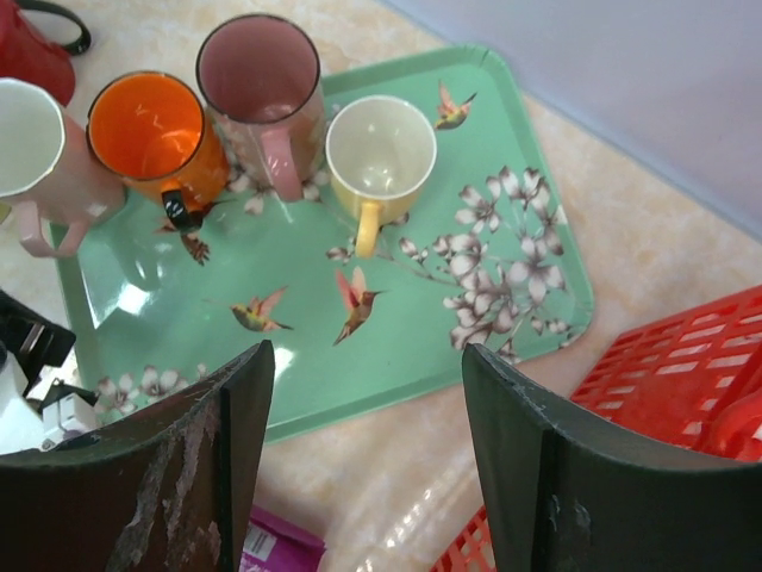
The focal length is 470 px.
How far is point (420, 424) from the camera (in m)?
0.414
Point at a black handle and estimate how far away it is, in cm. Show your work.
Pixel: (183, 219)
Edges: (162, 193), (197, 229)
Size in the image = √((197 - 162)² + (229 - 193)²) = 50 px
Actual size ≈ 3.6 cm
Distance from the camera = focal length × actual size / size in the image = 470 × 3.6 / 50 = 33.8 cm
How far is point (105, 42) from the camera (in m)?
0.448
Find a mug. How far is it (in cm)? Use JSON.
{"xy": [382, 142], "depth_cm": 39.5}
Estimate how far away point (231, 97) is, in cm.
36.7
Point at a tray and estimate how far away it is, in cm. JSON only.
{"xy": [482, 265], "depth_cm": 43.5}
